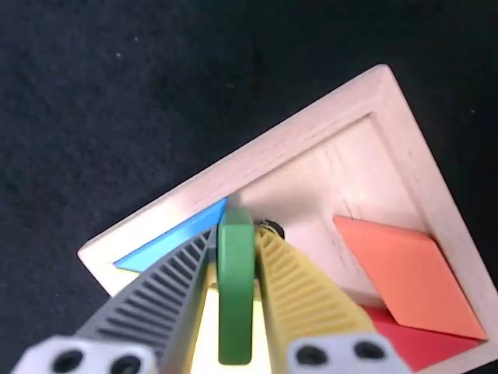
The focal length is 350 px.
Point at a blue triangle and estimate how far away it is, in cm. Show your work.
Location: (175, 238)
Endpoints: (124, 269), (225, 209)
Size in pixels = sqrt((225 - 124)**2 + (269 - 209)**2) = 117 px
Actual size ~ 4.2 cm
Distance = focal length * actual size / size in pixels = 350 * 4.2 / 117 = 12.6 cm
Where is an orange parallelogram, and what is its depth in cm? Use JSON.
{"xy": [412, 273], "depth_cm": 12.1}
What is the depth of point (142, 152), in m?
0.114
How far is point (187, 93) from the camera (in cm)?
10.6
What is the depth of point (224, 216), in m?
0.110
